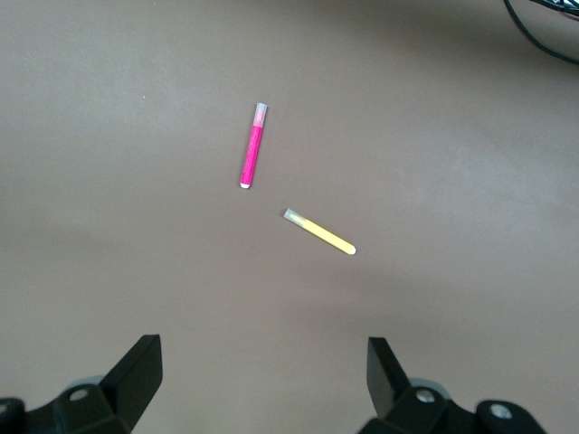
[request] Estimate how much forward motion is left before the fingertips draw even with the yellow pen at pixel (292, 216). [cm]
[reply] 41.3 cm
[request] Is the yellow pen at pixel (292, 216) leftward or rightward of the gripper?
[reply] right
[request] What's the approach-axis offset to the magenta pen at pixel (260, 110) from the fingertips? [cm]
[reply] 40.4 cm
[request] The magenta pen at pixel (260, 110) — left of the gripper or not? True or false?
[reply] true
